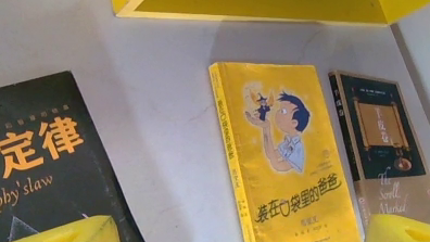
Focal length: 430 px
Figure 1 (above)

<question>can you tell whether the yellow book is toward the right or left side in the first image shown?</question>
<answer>right</answer>
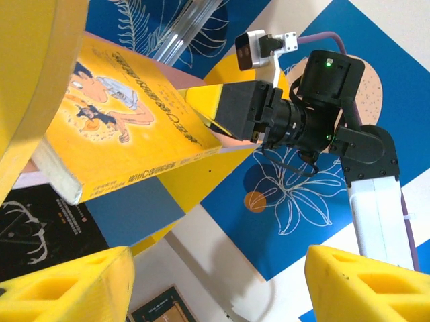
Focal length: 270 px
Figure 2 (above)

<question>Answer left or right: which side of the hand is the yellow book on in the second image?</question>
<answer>left</answer>
